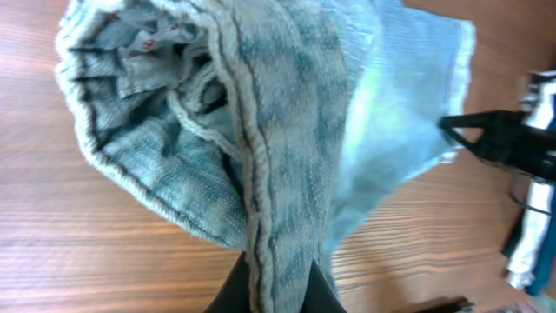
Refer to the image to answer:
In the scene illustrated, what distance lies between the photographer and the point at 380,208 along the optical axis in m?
0.433

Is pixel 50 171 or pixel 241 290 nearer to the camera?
pixel 241 290

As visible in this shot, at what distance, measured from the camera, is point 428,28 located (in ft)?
1.279

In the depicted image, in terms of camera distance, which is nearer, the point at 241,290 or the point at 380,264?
the point at 241,290

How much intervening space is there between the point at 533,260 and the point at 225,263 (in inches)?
28.62

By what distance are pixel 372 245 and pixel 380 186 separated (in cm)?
9.8

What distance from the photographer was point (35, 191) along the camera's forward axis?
0.248 metres

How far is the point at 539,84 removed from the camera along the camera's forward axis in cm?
34.8

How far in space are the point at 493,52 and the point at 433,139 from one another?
195mm

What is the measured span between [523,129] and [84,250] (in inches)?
20.02

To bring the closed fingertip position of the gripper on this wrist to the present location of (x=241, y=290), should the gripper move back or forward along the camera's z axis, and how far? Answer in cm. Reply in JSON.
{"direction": "back", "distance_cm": 3.2}

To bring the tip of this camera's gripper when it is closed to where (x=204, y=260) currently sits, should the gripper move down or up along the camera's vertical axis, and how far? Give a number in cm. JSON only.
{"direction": "down", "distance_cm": 8.7}

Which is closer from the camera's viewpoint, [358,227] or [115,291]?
[115,291]

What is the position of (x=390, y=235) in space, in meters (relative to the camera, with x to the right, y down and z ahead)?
(0.181, 0.127, 0.457)

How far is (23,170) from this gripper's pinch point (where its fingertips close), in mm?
266

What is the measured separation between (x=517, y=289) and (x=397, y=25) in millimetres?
749

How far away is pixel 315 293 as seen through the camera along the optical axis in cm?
6.2

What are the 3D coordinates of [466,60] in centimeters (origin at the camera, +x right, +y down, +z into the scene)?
(29.0, -15.0, 43.2)

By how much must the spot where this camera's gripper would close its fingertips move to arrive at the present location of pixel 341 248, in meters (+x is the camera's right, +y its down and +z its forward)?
(0.094, 0.101, 0.322)

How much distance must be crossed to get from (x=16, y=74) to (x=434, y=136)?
1.638 feet

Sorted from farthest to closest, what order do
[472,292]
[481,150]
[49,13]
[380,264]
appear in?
[472,292] → [380,264] → [481,150] → [49,13]

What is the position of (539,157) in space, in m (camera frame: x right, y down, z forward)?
(0.306, 0.001, 0.327)

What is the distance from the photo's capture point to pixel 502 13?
0.455m

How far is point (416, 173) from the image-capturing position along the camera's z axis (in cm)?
44.9

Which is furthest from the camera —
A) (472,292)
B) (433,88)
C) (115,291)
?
(472,292)

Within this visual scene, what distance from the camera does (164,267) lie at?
0.312 metres

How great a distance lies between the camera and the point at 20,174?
0.794 ft
